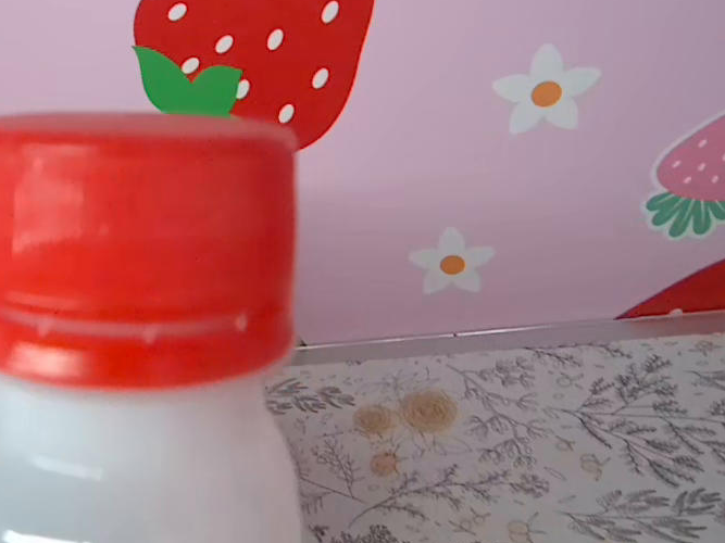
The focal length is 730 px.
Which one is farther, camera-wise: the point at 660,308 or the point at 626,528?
The point at 660,308.

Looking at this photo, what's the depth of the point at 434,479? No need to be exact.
About 57 cm.

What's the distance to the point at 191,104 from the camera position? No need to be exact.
About 56 cm.

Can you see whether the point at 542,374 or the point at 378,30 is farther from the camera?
The point at 542,374.

